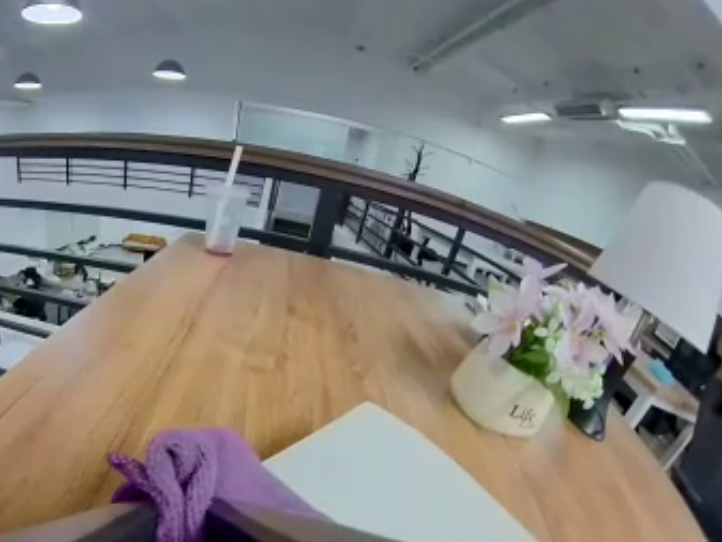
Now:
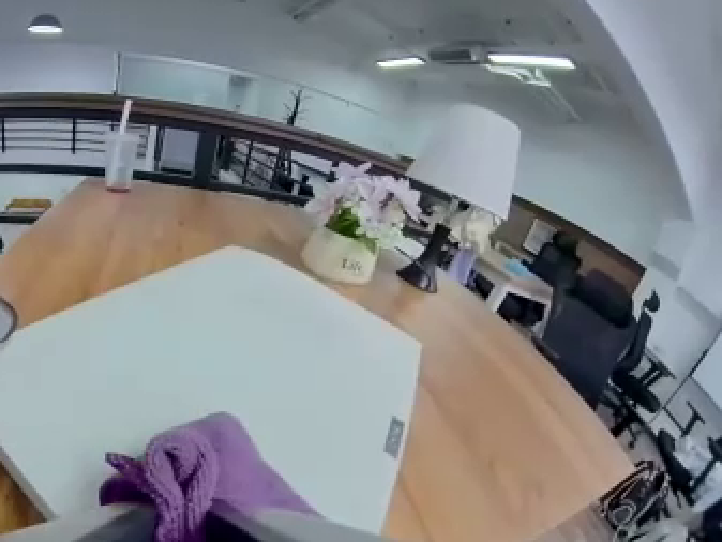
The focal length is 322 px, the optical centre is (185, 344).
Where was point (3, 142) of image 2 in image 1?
[125, 181]
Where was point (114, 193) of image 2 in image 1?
[213, 257]
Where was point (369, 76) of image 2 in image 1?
[493, 132]
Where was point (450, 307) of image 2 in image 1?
[612, 458]
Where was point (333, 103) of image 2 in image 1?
[455, 160]
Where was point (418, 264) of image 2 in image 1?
[594, 405]
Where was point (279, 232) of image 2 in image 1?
[417, 334]
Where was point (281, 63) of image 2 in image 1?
[401, 116]
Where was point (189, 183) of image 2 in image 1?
[304, 247]
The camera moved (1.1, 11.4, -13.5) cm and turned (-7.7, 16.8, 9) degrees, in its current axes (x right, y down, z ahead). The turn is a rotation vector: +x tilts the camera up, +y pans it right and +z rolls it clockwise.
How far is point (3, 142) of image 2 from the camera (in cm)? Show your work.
Same point in image 1: (125, 181)
Lens distortion: too large to triangulate
Estimated depth ≈ 472.2 cm
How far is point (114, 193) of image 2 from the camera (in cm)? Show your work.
Same point in image 1: (213, 257)
Lens distortion: too large to triangulate
Estimated depth ≈ 75.4 cm
